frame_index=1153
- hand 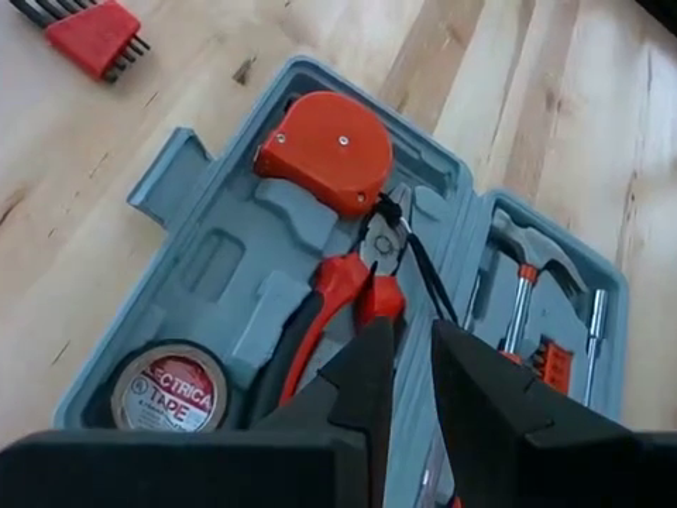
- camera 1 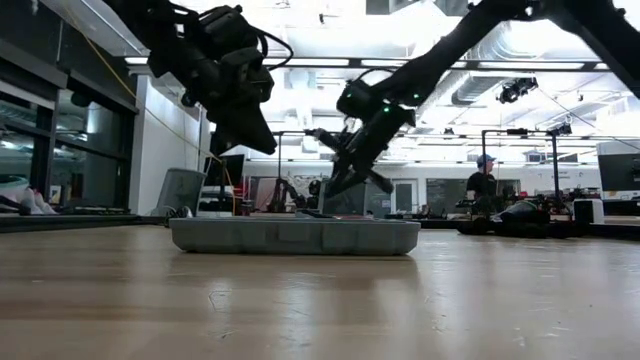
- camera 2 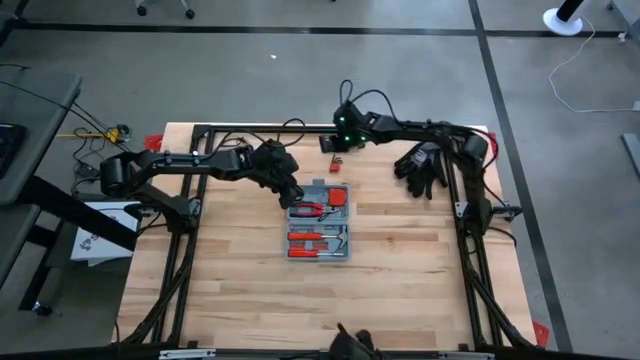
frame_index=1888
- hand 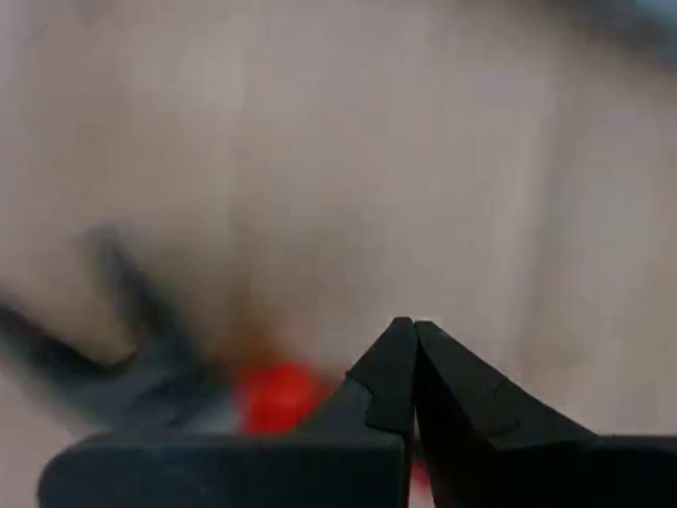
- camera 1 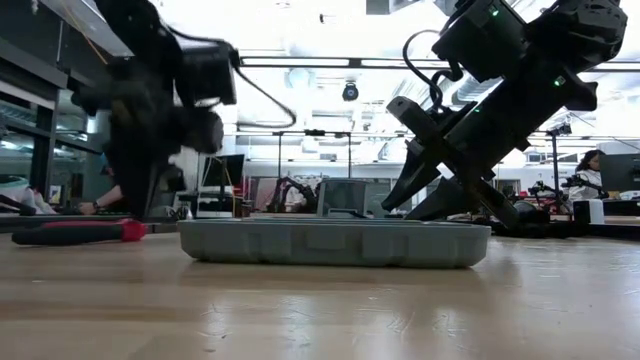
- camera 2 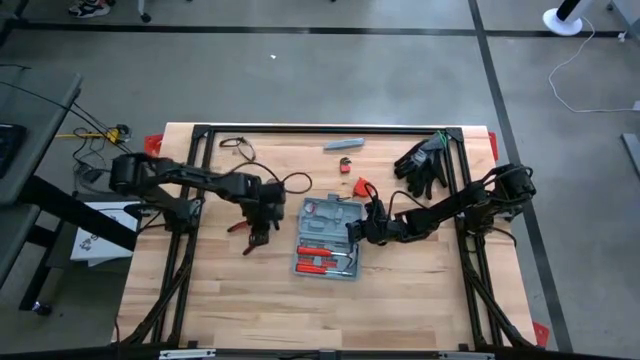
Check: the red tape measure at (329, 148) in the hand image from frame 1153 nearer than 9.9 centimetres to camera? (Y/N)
N
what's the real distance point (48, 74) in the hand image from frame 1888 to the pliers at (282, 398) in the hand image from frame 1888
8.8 centimetres
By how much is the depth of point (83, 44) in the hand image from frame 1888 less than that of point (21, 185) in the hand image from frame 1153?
10.2 centimetres
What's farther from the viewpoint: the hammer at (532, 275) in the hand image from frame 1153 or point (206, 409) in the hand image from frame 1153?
The hammer at (532, 275) in the hand image from frame 1153
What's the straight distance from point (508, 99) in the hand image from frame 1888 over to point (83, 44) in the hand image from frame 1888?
10.4 centimetres
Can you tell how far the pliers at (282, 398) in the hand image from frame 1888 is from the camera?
11.9 centimetres
